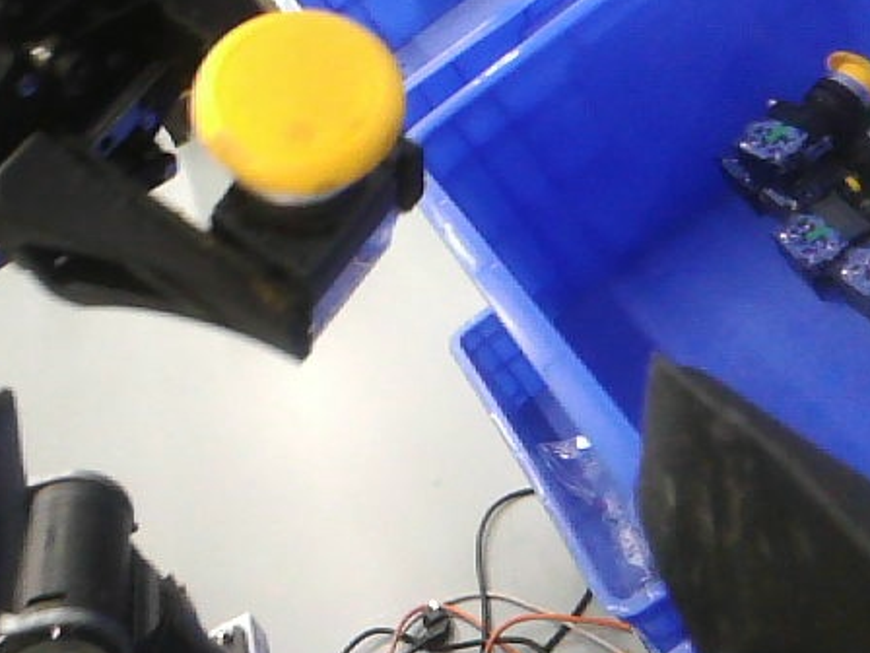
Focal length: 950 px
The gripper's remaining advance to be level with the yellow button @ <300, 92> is 6.9 cm.
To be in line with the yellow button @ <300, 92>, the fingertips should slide 0.6 cm to the left.
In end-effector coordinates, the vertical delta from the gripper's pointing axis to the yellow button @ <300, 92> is 2.7 cm up.
